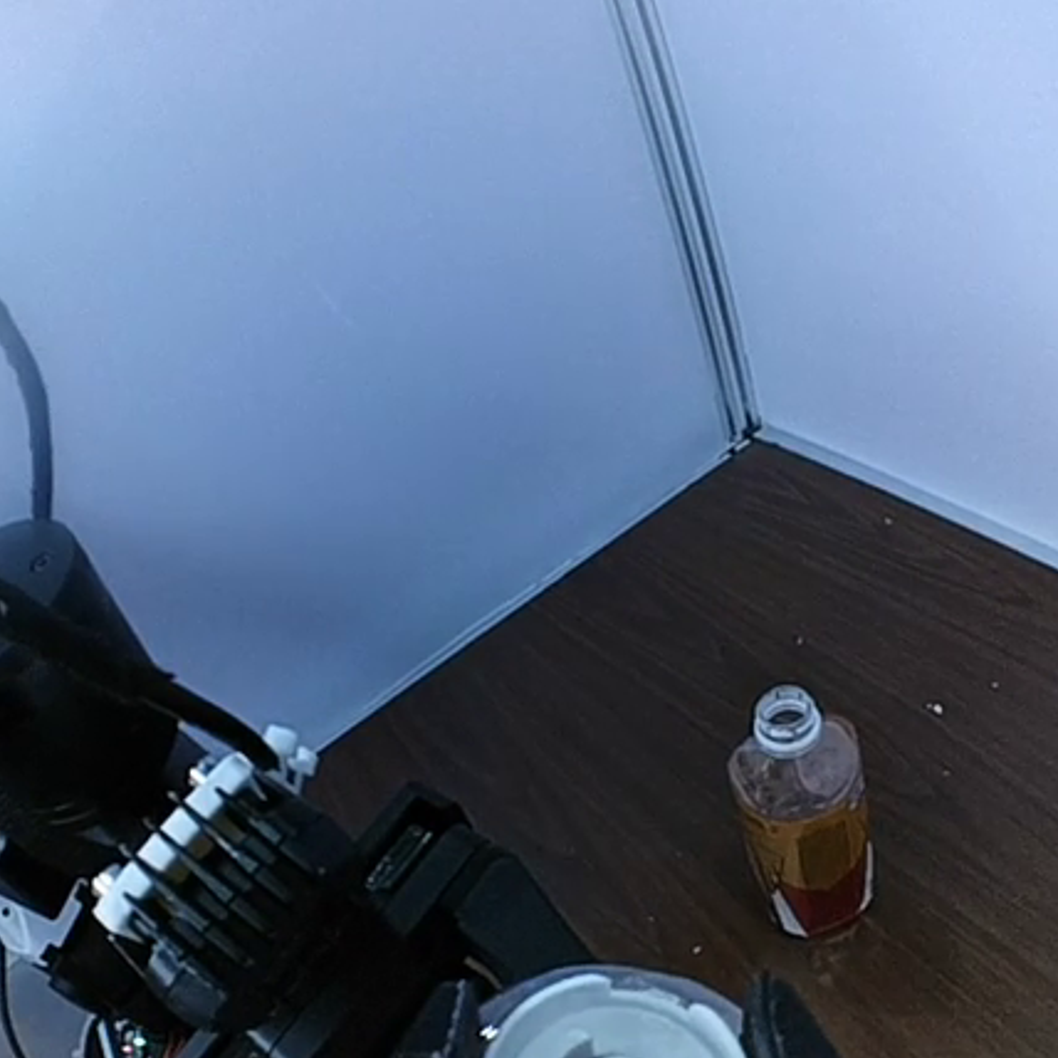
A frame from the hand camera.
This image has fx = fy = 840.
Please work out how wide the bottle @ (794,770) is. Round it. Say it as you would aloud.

six centimetres

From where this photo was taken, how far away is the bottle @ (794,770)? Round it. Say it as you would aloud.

thirty-eight centimetres

